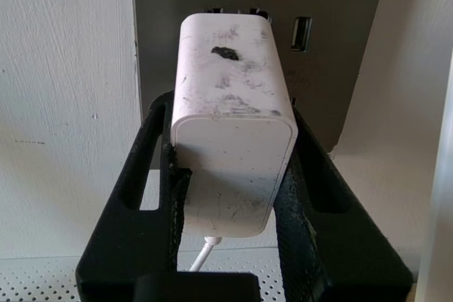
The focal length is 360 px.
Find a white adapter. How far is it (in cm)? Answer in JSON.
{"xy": [232, 127], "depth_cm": 8.7}
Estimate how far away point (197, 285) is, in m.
0.06
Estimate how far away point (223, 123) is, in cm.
8.7
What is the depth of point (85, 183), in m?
0.17
